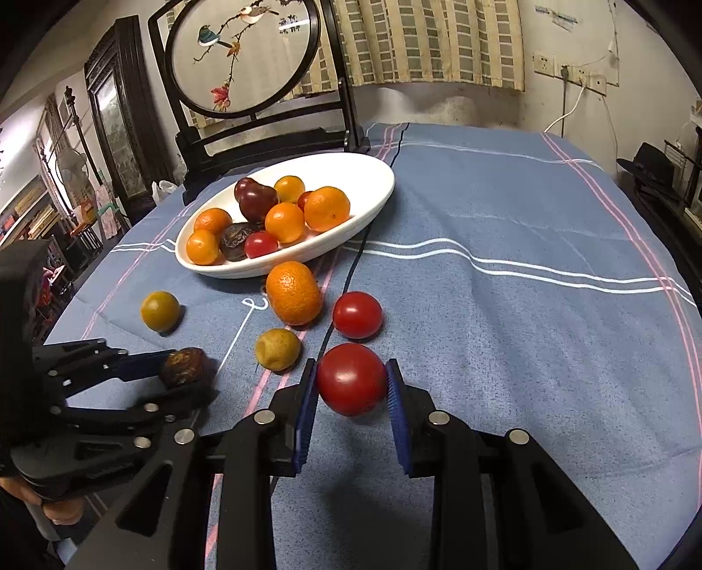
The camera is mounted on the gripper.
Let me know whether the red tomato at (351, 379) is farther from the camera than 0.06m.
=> yep
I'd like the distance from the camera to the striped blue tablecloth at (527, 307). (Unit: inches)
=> about 6.4in
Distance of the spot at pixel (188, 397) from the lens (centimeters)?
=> about 13.6cm
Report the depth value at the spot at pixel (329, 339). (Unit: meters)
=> about 0.177m
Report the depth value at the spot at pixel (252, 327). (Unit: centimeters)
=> about 19.6cm
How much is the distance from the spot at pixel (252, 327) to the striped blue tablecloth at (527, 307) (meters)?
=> about 0.204m
